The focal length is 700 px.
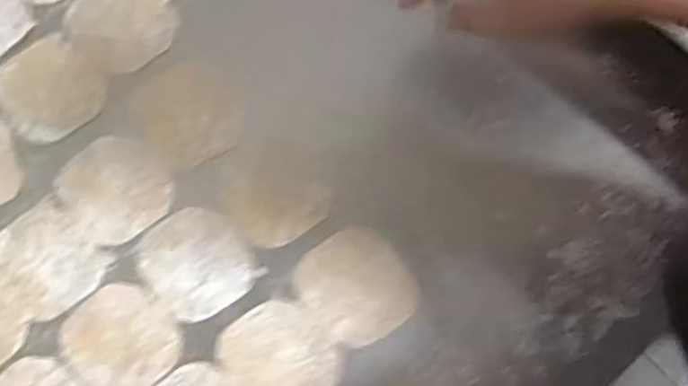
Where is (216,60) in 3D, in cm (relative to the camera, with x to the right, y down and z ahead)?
(-10.4, -10.8, 57.1)

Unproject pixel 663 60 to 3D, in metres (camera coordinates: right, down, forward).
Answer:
(0.249, -0.103, 0.547)

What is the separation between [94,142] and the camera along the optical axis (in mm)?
557

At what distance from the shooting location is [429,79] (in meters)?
0.567

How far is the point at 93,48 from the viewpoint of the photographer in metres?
0.568

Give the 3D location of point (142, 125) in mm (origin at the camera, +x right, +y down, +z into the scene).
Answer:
(-160, -54, 557)

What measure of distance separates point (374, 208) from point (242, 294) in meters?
0.118

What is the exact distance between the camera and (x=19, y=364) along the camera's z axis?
1.722ft

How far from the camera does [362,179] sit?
53.8cm

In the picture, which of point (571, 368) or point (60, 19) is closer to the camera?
point (571, 368)

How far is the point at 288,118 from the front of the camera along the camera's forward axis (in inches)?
21.89

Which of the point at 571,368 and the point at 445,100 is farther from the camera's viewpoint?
the point at 445,100

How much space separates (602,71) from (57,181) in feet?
1.436

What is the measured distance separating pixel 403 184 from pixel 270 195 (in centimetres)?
10.2

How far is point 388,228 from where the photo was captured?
1.745 ft

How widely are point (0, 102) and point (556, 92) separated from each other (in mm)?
444

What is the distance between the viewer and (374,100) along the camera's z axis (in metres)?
0.564

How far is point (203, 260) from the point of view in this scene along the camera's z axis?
0.532 metres

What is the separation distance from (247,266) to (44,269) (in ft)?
0.516

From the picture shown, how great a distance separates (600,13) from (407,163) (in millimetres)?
174
